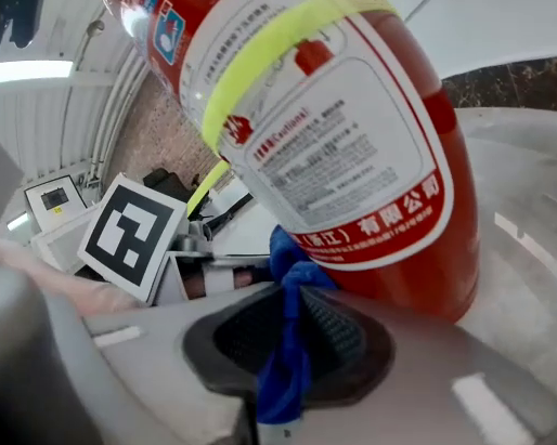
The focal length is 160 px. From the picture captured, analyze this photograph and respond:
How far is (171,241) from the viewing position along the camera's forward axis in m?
0.094

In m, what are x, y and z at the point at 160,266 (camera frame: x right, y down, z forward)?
(-0.068, 0.027, 0.085)

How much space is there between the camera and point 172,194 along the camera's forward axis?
185.0 cm

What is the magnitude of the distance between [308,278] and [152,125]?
3045 mm

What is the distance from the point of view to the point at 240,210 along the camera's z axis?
206.1 cm

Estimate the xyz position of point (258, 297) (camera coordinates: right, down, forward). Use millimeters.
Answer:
(-12, 43, 91)

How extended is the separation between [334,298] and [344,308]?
1.2 cm

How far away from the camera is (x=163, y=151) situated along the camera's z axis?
210.2 centimetres

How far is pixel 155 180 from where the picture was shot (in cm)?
181.8

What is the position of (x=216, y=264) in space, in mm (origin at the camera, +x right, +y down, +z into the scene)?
(-42, 29, 107)

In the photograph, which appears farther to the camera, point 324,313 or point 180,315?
point 324,313

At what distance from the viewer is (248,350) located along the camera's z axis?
0.079 m

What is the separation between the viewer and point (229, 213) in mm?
2340

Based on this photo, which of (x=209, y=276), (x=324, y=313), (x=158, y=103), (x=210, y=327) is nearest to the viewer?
(x=210, y=327)

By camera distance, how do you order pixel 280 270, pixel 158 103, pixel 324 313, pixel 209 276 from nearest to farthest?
1. pixel 324 313
2. pixel 209 276
3. pixel 280 270
4. pixel 158 103

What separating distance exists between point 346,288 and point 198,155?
96.52 inches

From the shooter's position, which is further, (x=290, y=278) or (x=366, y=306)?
(x=290, y=278)

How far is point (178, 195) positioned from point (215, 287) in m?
2.161

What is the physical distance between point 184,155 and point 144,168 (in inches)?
31.59

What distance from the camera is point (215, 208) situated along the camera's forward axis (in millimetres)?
2377

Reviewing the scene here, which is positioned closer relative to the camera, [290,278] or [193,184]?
[290,278]

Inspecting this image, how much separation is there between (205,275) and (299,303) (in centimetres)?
6.5

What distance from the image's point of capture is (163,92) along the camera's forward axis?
1.634m
